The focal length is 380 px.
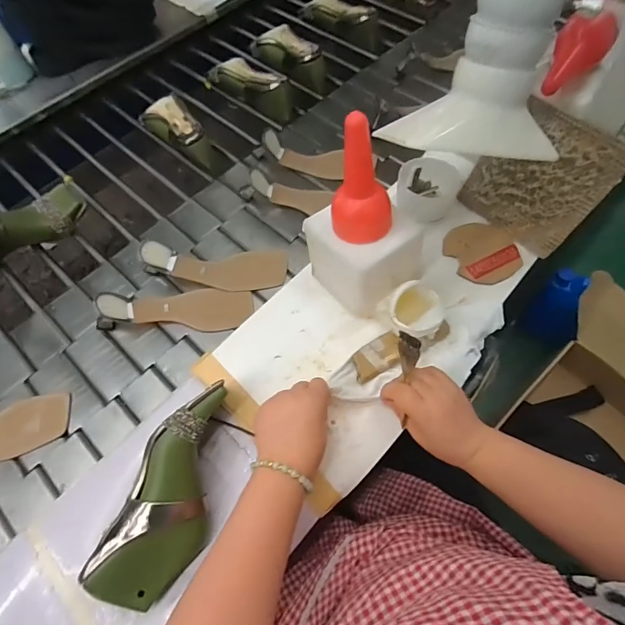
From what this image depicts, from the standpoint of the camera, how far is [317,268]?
0.544 meters

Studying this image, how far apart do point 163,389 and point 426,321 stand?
0.383m

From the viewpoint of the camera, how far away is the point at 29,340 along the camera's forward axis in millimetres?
627

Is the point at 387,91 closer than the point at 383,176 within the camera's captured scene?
No

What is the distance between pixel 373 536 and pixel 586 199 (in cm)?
51.7

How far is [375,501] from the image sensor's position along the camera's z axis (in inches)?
22.93

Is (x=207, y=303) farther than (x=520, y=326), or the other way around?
(x=520, y=326)

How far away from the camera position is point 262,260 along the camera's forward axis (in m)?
0.664

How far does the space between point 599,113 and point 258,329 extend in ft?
1.695

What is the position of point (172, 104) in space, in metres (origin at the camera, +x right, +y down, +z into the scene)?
(-0.273, -0.409, 0.781)

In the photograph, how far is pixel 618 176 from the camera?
0.478 m

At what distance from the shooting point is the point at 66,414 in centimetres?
55.9

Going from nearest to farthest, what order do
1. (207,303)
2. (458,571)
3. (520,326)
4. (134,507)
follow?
(458,571) → (134,507) → (207,303) → (520,326)

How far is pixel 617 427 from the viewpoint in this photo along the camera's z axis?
0.679m

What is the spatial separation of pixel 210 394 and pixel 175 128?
1.865ft

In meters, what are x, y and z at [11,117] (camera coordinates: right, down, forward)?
(-0.660, -0.425, 0.887)

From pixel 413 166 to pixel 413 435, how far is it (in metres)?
0.400

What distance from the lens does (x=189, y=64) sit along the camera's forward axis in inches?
37.72

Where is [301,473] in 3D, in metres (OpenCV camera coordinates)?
(-0.011, 0.160, 0.374)

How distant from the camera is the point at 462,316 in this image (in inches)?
20.48

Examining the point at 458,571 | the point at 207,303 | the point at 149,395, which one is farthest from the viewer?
the point at 207,303

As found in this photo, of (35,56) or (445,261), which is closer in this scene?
(445,261)

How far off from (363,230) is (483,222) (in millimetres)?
267
